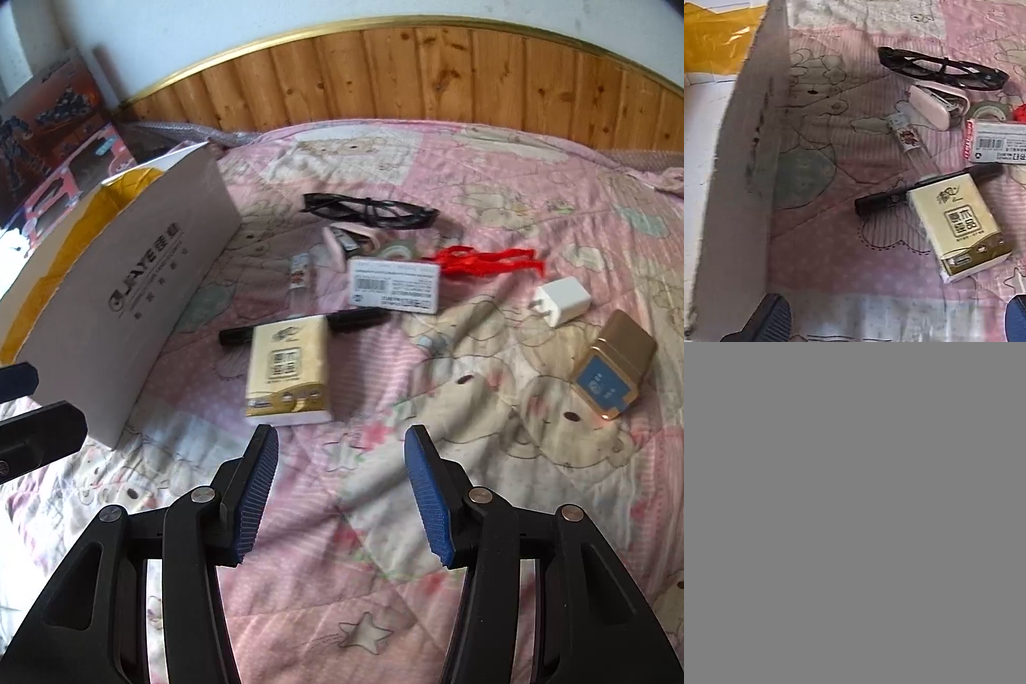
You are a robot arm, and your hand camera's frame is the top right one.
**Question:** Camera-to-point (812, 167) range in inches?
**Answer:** 12.4

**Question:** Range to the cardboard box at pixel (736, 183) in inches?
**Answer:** 7.6

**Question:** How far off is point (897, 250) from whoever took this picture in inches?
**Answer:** 10.4

